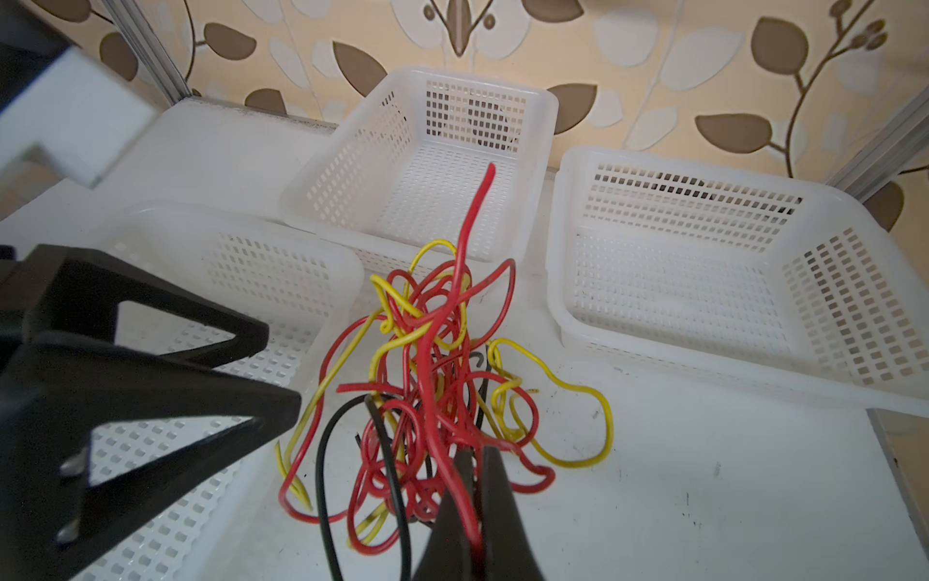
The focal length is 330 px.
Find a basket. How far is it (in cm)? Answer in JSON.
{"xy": [382, 192], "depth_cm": 49.1}
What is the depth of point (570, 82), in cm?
48.6
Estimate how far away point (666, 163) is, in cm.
40.7
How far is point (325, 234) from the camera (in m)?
0.319
